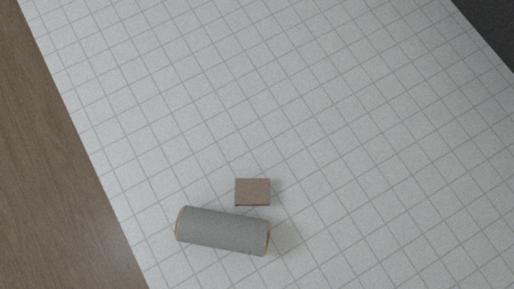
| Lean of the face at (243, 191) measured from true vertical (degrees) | 90 |
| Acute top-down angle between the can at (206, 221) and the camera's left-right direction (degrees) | 10 |
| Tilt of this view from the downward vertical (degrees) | 16 |
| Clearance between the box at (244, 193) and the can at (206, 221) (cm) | 1.4 |
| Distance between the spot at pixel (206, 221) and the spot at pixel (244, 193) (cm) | 7.5 |
